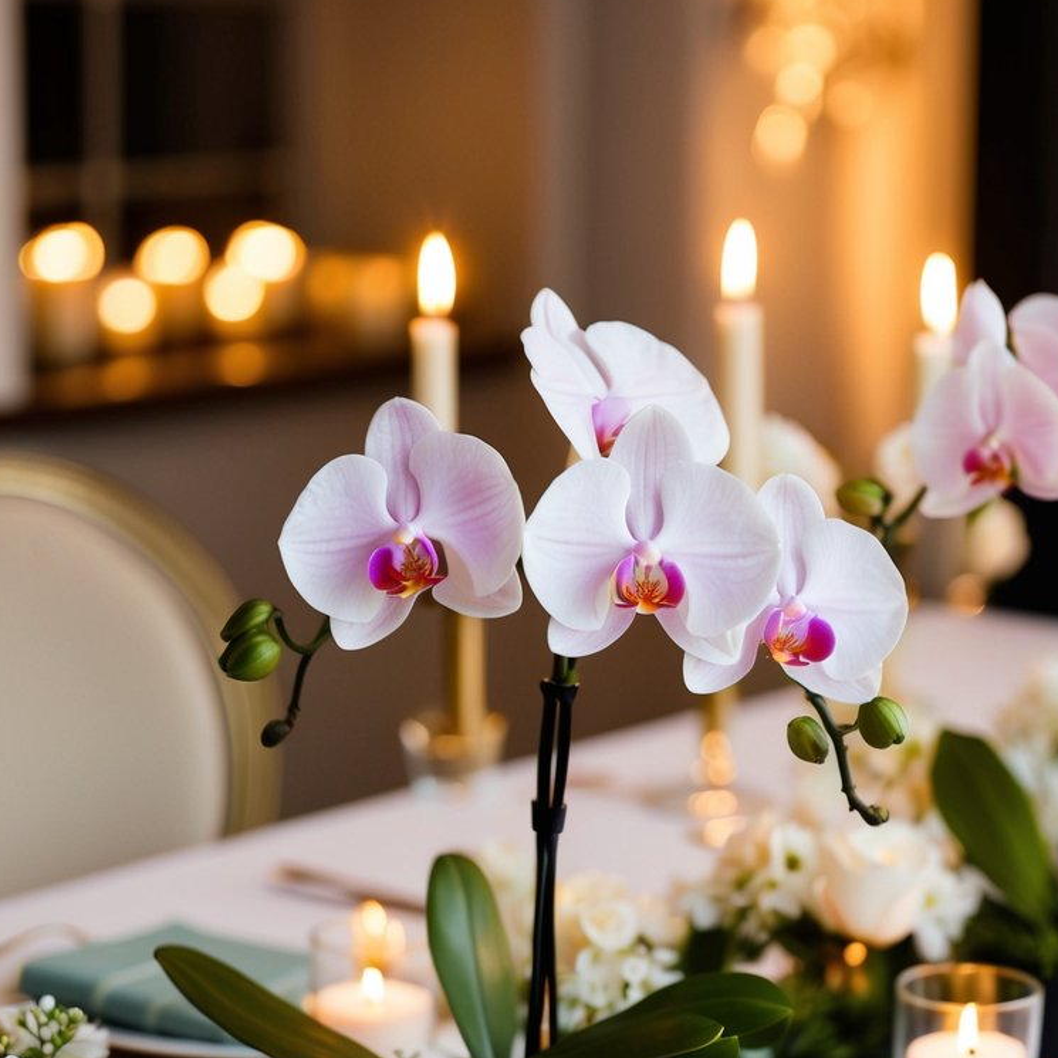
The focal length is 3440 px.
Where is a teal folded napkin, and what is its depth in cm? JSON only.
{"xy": [149, 987], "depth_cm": 161.6}
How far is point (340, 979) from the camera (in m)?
1.554
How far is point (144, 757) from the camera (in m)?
2.230
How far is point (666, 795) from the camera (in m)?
2.114
